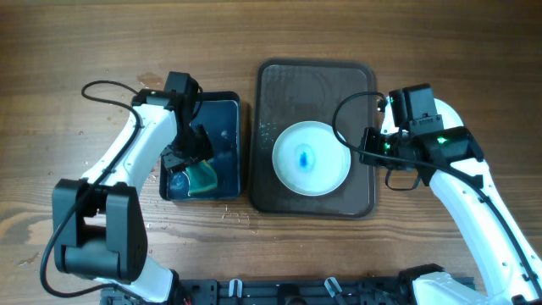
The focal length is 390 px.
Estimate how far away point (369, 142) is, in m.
0.69
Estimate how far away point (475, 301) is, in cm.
53.4
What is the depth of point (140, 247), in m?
0.48
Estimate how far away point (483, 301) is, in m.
0.53
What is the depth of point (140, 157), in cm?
50.6
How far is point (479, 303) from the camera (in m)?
0.52
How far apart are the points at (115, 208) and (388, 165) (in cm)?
46.6
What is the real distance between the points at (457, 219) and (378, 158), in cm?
21.4
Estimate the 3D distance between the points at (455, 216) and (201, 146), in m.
0.48
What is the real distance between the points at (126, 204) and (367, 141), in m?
0.42
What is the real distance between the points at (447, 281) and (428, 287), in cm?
3.3
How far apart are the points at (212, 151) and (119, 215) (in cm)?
35.3
